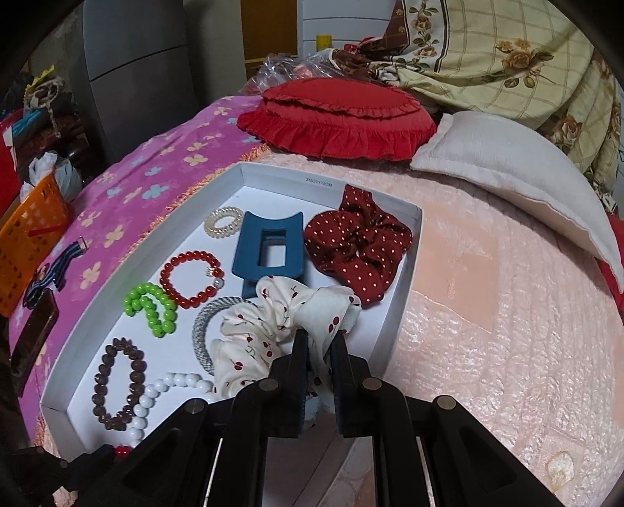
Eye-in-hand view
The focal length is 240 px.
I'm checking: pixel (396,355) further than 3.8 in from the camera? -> yep
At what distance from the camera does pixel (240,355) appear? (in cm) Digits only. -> 11.4
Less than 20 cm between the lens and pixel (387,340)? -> yep
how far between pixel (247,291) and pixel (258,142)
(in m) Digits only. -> 0.319
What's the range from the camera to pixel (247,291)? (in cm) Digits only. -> 17.5
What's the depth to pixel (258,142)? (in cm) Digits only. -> 36.9
